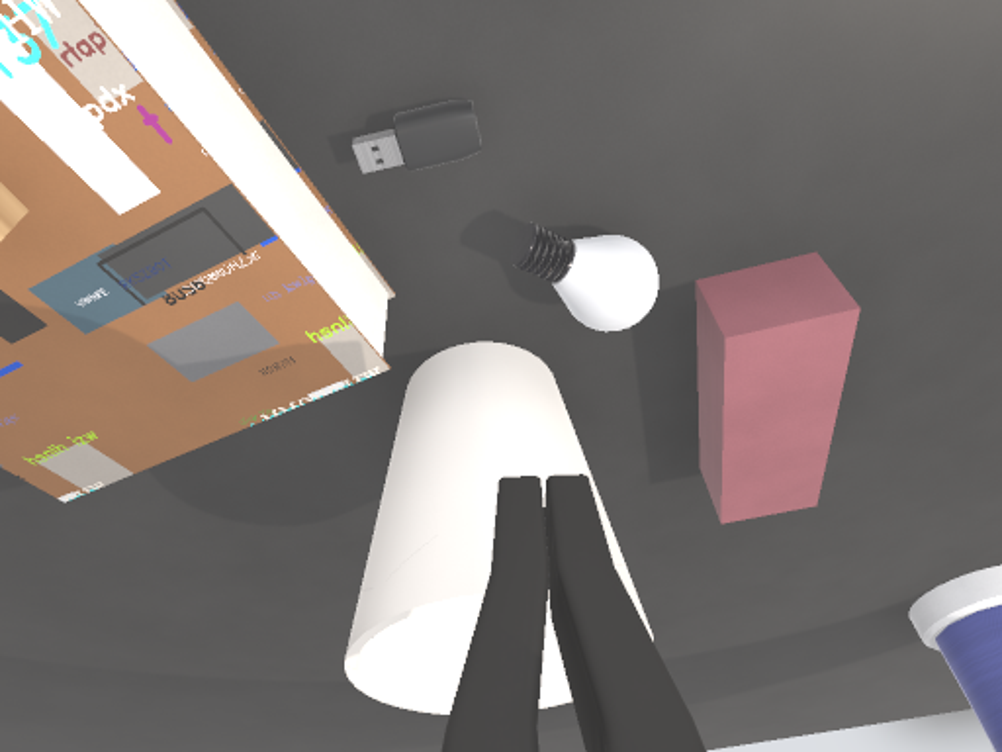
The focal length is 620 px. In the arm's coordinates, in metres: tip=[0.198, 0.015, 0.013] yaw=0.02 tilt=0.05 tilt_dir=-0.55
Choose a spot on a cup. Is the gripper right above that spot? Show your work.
Cup: at (449, 521)
Going straight down, the gripper lands at: (505, 254)
Error right in the picture ~ -0.022 m
Error up in the picture ~ -0.029 m
Picture right, in the arm's axes = (cos(yaw), sin(yaw)) = (cos(0.02), sin(0.02)) = (1.000, 0.020)
Picture up, in the arm's axes = (-sin(yaw), cos(yaw)) = (-0.020, 1.000)
Move = error right * picture right + error up * picture up = -0.022 * (1.000, 0.020) + (-0.029) * (-0.020, 1.000) = (-0.021, -0.029) m
New position = tip + move = (0.198, 0.015) + (-0.021, -0.029) = (0.177, -0.014) m
Length of the move = sqrt((-0.021)**2 + (-0.029)**2) = 0.036 m
Lined up (within 0.02 m)? 0.036 >= 0.02, so no
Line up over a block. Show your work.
Block: at (770, 382)
Going straight down, the gripper lands at: (505, 254)
Error right in the picture ~ 0.085 m
Error up in the picture ~ -0.035 m
Picture right, in the arm's axes = (cos(yaw), sin(yaw)) = (cos(0.02), sin(0.02)) = (1.000, 0.020)
Picture up, in the arm's axes = (-sin(yaw), cos(yaw)) = (-0.020, 1.000)
Move = error right * picture right + error up * picture up = 0.085 * (1.000, 0.020) + (-0.035) * (-0.020, 1.000) = (0.086, -0.033) m
New position = tip + move = (0.198, 0.015) + (0.086, -0.033) = (0.284, -0.018) m
Length of the move = sqrt(0.086**2 + (-0.033)**2) = 0.092 m
Lined up before moving (within 0.02 m)? 0.092 >= 0.02, so no
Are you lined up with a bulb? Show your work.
Bulb: at (592, 275)
Going straight down, the gripper lands at: (505, 254)
Error right in the picture ~ 0.023 m
Error up in the picture ~ 0.008 m (as if seen from straight overhead; perspective puts the point's pixel below the landing spot)
Picture right, in the arm's axes = (cos(yaw), sin(yaw)) = (cos(0.02), sin(0.02)) = (1.000, 0.020)
Picture up, in the arm's axes = (-sin(yaw), cos(yaw)) = (-0.020, 1.000)
Move = error right * picture right + error up * picture up = 0.023 * (1.000, 0.020) + 0.008 * (-0.020, 1.000) = (0.023, 0.008) m
New position = tip + move = (0.198, 0.015) + (0.023, 0.008) = (0.221, 0.023) m
Length of the move = sqrt(0.023**2 + 0.008**2) = 0.024 m
Lined up (within 0.02 m)? 0.024 >= 0.02, so no
